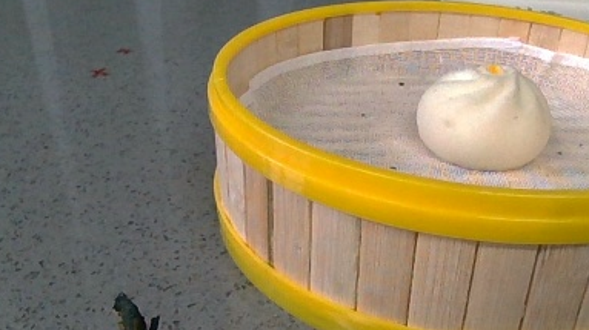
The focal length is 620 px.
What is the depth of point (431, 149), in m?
0.273
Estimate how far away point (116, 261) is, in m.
0.241
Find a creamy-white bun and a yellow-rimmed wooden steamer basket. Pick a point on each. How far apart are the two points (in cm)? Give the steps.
Creamy-white bun: at (482, 118), depth ≈ 25.1 cm
Yellow-rimmed wooden steamer basket: at (434, 272), depth ≈ 18.3 cm
Gap across the image ≈ 6.3 cm
Depth gap = 25.1 - 18.3 = 6.8 cm
Distance = sqrt(gap across the image^2 + depth gap^2) = sqrt(6.3^2 + 6.8^2) = 9.3 cm
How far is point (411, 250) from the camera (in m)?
0.181
